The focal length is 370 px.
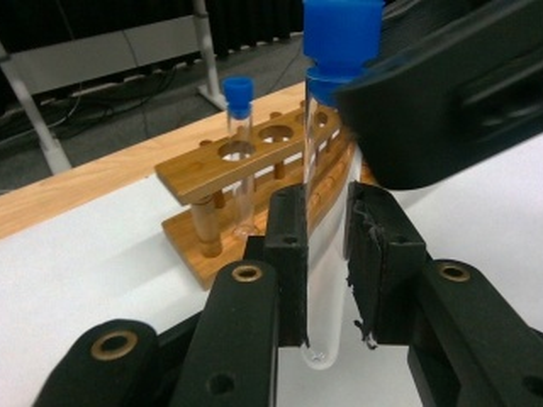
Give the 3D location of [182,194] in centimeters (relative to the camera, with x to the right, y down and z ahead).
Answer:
(-4.7, -0.5, 19.8)

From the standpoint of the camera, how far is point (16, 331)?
0.788ft

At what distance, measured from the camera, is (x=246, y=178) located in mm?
233

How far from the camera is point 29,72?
1401 millimetres

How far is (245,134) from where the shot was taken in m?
0.220

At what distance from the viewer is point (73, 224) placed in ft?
1.025

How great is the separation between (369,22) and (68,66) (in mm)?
1689

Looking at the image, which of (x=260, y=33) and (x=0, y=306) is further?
(x=260, y=33)

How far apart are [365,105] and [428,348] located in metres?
0.048

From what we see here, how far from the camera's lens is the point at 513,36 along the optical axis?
0.054 metres

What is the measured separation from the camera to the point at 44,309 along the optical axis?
25.1cm

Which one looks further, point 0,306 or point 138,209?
point 138,209

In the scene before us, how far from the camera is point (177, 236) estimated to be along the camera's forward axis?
27.4cm

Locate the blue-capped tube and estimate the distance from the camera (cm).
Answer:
[324,211], 8.3 cm

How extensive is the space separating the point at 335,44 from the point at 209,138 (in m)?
0.394

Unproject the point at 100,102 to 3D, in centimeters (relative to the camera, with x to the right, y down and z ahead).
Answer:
(-85.4, -50.8, 190.3)

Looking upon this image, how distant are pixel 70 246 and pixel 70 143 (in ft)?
5.069
